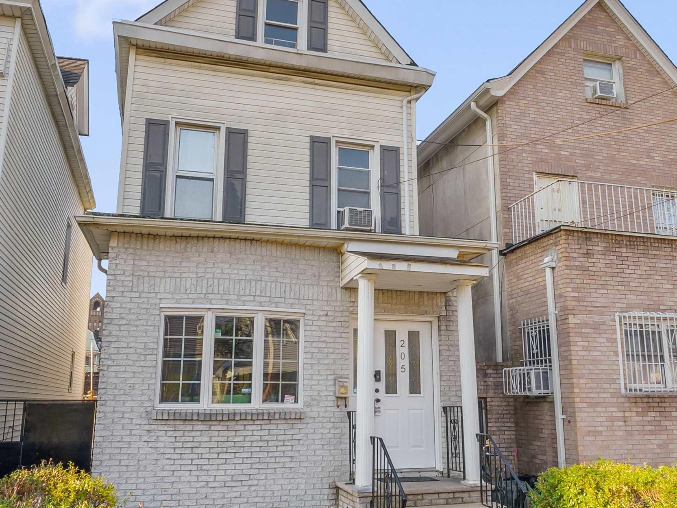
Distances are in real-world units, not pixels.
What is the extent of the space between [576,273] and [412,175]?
3073mm

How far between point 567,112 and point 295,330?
7.58 m

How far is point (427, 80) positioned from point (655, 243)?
4701 millimetres

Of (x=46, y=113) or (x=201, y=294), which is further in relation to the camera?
(x=46, y=113)

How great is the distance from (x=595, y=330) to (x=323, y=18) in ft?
22.4

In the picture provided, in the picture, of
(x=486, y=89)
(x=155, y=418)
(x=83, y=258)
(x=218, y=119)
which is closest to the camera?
(x=155, y=418)

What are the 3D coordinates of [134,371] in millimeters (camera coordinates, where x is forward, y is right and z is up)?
(8711, -2714, -1566)

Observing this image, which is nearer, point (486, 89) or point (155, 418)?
point (155, 418)

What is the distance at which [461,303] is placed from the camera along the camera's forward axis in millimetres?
9196

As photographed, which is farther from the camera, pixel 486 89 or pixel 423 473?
pixel 486 89

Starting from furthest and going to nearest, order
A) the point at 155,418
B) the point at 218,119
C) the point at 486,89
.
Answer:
the point at 486,89, the point at 218,119, the point at 155,418

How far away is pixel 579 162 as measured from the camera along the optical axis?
12.9 m

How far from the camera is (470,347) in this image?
9.00 m

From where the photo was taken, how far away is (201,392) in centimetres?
893

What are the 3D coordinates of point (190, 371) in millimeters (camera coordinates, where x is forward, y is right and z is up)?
(8985, -2042, -1624)

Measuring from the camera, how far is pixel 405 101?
11.2 metres

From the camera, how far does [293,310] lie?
30.9ft

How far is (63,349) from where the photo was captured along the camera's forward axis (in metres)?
17.3

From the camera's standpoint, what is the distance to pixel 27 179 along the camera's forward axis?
455 inches

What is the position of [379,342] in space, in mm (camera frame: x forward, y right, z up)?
(9687, 613, -1318)

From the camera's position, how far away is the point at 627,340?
10.1 m

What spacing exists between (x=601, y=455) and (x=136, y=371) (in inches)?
266

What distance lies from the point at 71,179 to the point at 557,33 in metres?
12.2
